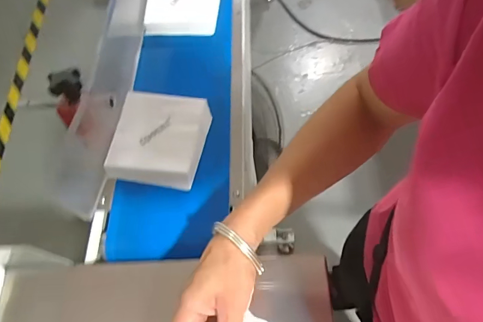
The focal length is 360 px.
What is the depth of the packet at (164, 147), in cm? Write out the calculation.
Edges: (114, 131), (203, 146)
Actual size: about 12.5 cm
Size in pixels = sqrt((203 - 114)^2 + (146 - 131)^2) = 90 px
Depth = focal length * actual size / size in pixels = 360 * 12.5 / 90 = 50.0 cm
